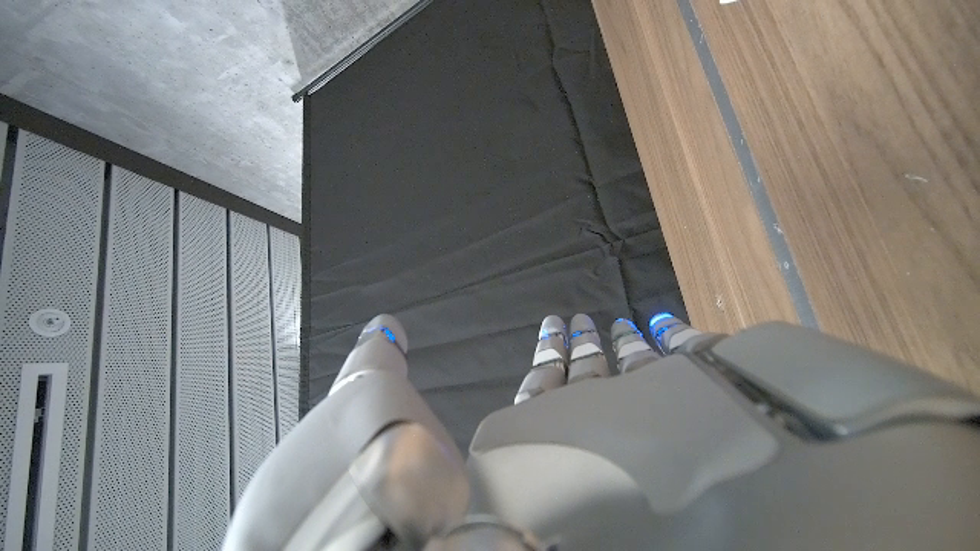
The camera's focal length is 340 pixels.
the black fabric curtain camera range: 30 in.
